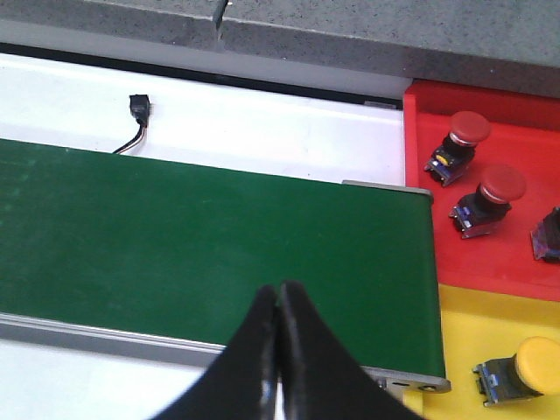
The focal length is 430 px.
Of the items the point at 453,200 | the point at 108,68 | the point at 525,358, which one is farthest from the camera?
the point at 108,68

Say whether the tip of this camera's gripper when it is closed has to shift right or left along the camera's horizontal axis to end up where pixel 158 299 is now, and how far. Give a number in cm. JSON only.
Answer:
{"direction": "left", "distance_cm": 8.7}

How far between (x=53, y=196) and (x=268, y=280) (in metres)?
0.19

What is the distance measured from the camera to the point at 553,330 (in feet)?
1.23

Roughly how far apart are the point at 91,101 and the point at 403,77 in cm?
35.8

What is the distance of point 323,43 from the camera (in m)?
0.45

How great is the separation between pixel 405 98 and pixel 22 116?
1.421ft

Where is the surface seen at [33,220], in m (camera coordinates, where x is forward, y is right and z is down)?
(0.337, -0.189, 0.016)

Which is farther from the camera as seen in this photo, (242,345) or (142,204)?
(142,204)

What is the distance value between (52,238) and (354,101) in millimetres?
363

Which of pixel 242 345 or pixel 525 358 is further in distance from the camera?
pixel 525 358

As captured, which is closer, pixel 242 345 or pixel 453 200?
pixel 242 345

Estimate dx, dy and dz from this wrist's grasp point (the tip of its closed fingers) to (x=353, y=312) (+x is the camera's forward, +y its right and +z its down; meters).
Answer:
(0.193, 0.052, 0.049)

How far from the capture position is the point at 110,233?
0.33 metres

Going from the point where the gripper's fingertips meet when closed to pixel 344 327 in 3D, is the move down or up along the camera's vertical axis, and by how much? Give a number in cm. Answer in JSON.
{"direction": "down", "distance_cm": 5.8}

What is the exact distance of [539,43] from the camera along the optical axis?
453 millimetres

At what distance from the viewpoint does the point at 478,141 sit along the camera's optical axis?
0.40 meters

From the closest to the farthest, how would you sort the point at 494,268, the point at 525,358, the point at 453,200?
the point at 525,358
the point at 494,268
the point at 453,200

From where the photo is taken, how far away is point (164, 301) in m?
0.31

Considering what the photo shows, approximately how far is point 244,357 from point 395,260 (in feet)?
0.90

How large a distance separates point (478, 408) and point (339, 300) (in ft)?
0.47

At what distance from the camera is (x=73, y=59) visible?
542 mm

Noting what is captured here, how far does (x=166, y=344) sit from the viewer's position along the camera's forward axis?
296 mm

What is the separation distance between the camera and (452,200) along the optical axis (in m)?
0.45

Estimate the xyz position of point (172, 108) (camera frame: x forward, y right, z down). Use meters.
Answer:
(0.506, -0.122, -0.108)

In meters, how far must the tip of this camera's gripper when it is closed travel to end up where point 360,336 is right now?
0.20

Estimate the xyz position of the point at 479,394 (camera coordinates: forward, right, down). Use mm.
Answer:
(344, 160, 154)
